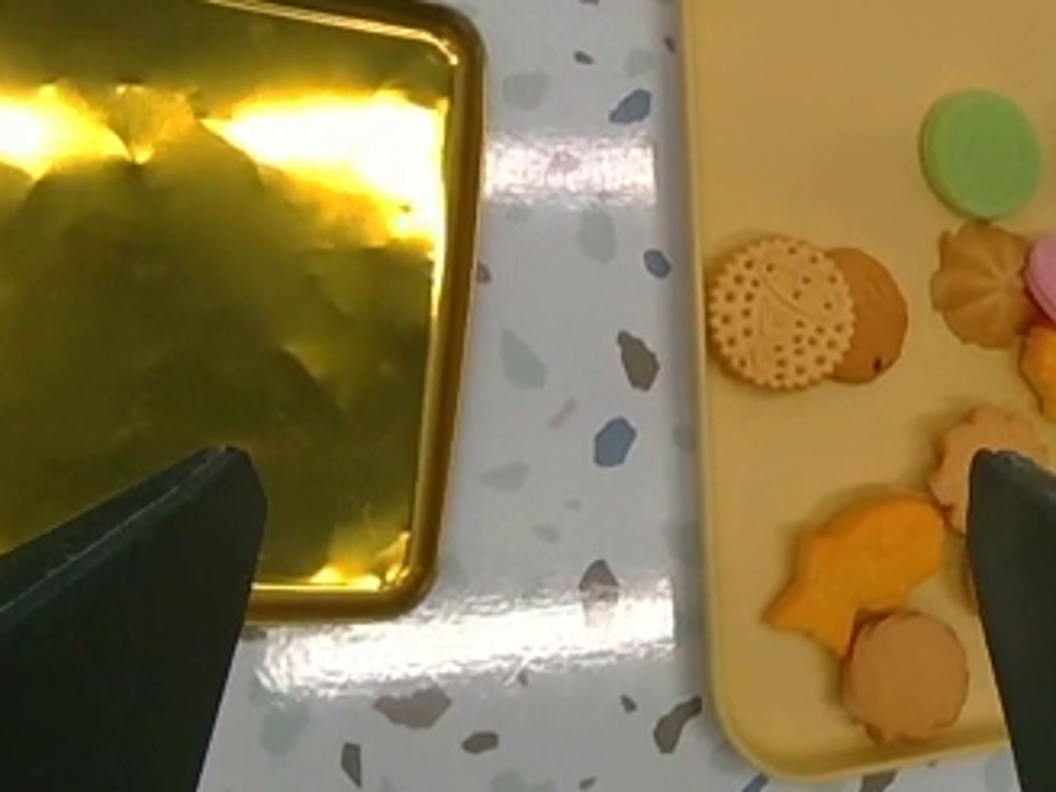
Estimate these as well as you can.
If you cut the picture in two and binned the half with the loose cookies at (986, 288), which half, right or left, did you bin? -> Right.
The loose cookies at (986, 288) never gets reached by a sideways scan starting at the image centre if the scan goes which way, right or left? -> Left.
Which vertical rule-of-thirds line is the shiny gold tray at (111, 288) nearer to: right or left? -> Left.
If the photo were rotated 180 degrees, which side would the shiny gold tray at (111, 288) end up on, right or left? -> Right.
